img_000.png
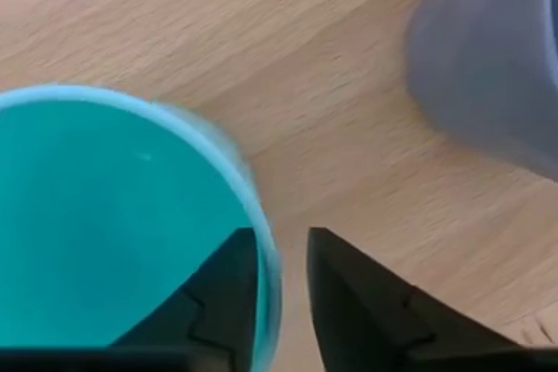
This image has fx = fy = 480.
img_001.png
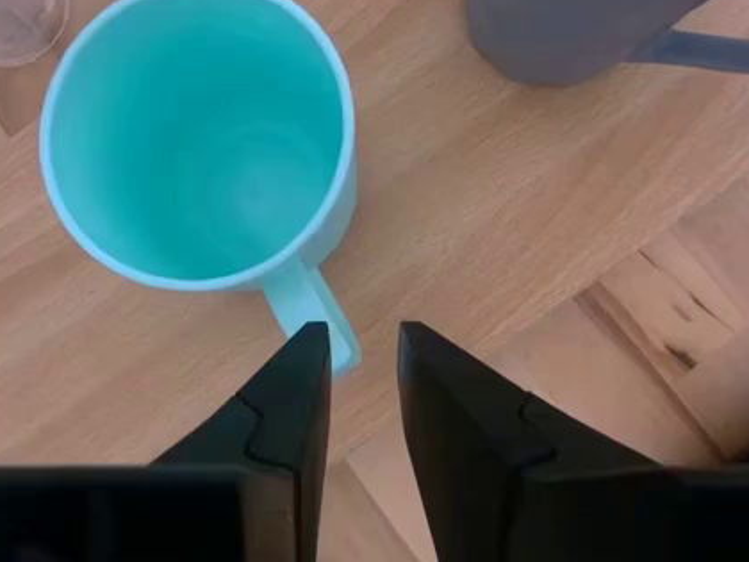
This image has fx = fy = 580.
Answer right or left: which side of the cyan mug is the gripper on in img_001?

right

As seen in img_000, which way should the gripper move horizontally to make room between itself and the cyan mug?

right

